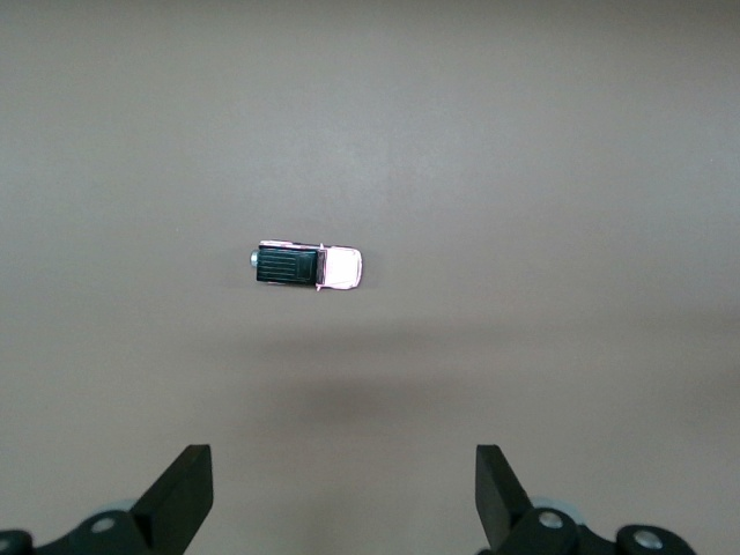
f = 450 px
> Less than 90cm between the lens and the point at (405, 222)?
yes
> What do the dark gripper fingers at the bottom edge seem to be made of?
Black plastic or painted metal
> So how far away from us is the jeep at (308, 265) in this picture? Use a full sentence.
The range from the camera to the jeep at (308, 265) is 53.2cm.
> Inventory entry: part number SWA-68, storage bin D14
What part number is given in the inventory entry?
SWA-68
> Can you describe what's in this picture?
A small pale pink toy vehicle with a dark roof sits on a plain grey surface, with two dark gripper fingers at the bottom edge.
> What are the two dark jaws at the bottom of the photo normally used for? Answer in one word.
Gripping
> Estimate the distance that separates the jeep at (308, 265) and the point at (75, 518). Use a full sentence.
The estimated distance from the point at (75, 518) to the jeep at (308, 265) is 47.5cm.
